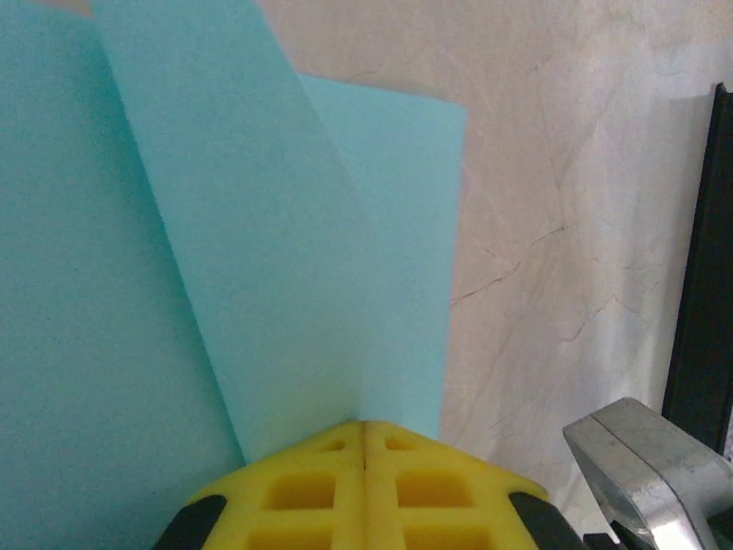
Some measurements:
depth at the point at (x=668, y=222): 11.4 in.
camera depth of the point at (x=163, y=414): 2.6 in.
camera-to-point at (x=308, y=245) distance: 3.0 in.
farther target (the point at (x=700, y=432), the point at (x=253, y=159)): The point at (x=700, y=432).
